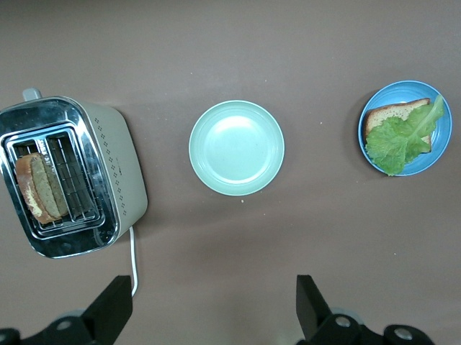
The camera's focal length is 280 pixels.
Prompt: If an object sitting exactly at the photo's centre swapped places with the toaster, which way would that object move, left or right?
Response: left

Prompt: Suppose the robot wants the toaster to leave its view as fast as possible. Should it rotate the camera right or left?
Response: right

